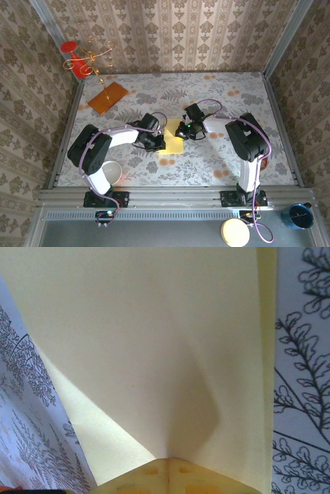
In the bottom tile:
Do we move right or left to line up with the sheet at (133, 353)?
left
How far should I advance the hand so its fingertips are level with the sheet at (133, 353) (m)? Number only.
0.009
